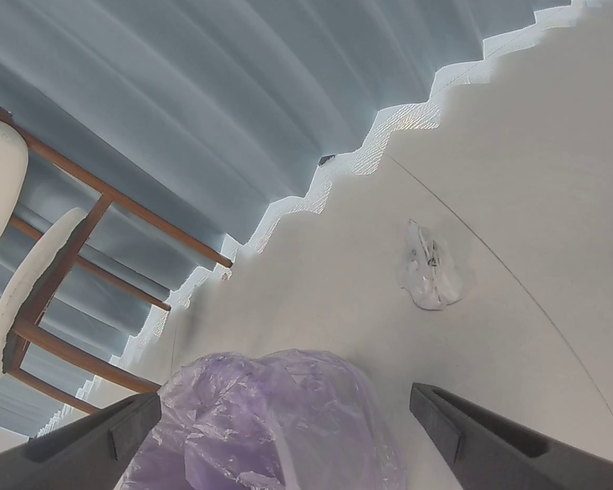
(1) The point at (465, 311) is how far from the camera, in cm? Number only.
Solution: 32.3
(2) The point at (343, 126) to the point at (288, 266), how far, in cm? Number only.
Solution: 33.3
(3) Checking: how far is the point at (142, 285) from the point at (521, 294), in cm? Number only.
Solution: 98.5
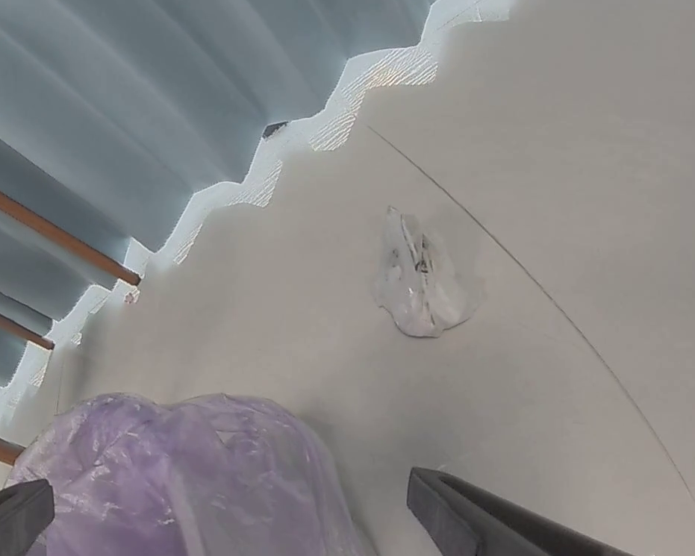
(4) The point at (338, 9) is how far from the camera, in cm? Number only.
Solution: 56.7
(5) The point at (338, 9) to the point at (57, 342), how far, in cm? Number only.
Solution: 92.4
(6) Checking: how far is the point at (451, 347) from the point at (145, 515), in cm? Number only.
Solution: 29.9
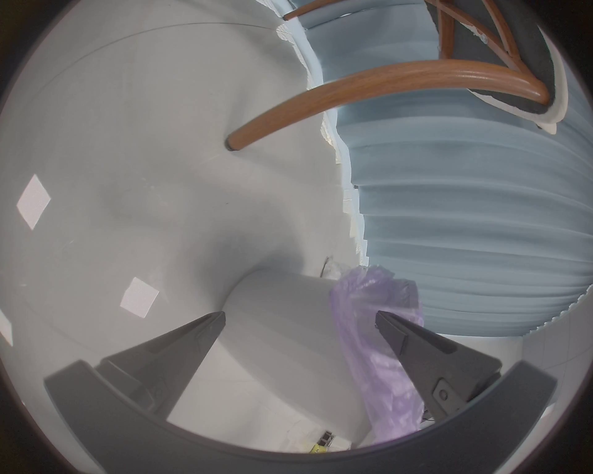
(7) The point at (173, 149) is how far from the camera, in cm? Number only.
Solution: 14.2
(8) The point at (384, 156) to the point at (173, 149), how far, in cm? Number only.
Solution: 63.9
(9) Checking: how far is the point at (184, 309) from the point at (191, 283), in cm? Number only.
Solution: 3.7
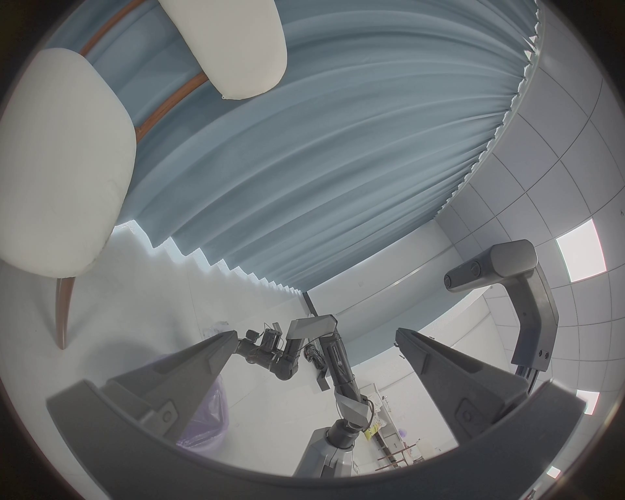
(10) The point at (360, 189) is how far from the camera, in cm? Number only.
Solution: 102.2
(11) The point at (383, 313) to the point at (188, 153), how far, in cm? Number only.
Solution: 295.5
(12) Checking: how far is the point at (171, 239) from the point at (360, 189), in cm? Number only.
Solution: 111.5
